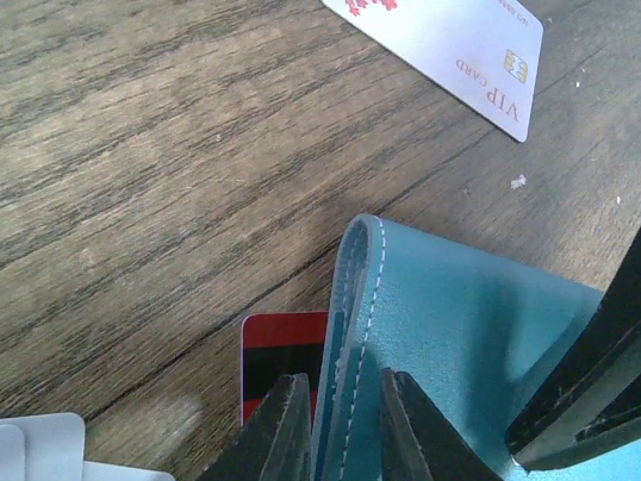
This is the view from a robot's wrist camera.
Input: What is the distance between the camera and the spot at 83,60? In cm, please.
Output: 9.5 centimetres.
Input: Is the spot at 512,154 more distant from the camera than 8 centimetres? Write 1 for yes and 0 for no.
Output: 1
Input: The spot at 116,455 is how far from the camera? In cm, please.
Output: It's 8.9 centimetres away.
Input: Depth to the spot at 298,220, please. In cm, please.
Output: The spot at 298,220 sits about 11.3 centimetres away.
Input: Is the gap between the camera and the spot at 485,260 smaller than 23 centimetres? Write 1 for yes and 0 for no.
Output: 1
